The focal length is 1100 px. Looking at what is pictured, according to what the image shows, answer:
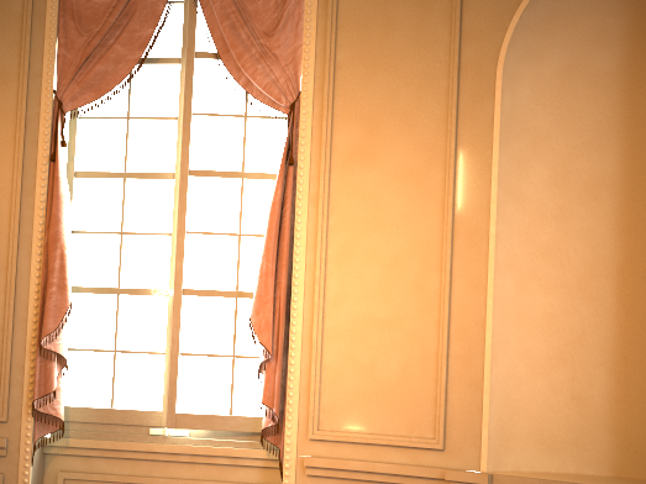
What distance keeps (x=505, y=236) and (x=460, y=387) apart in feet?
2.33

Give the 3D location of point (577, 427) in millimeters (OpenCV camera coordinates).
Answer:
(1156, 846, 4961)

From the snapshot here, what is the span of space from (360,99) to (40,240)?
1.78m

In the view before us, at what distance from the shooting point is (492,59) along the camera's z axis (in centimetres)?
505

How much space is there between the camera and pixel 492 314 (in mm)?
4877

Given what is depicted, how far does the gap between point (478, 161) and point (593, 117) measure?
0.59 meters

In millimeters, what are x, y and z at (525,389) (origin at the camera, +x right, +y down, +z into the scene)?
(919, 671, 4961)

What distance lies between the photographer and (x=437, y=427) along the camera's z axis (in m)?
4.94

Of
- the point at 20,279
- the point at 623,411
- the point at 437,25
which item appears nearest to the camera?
the point at 623,411

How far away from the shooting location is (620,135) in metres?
5.07

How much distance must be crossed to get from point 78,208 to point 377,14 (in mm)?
1889

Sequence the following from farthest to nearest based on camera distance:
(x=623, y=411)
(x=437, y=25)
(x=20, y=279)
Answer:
(x=20, y=279) → (x=437, y=25) → (x=623, y=411)

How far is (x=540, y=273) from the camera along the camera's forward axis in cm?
504

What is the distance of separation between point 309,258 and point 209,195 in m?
0.69

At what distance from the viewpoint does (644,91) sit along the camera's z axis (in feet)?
16.5

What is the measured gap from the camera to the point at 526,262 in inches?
198

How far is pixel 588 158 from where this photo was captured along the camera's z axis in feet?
16.8

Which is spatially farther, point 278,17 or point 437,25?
point 278,17

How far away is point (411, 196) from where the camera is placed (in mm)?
5186

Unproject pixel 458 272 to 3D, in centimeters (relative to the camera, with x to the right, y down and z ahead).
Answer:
(62, 14, 501)

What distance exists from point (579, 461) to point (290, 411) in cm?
138

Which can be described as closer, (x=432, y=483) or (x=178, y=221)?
(x=432, y=483)

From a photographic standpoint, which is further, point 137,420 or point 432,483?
point 137,420
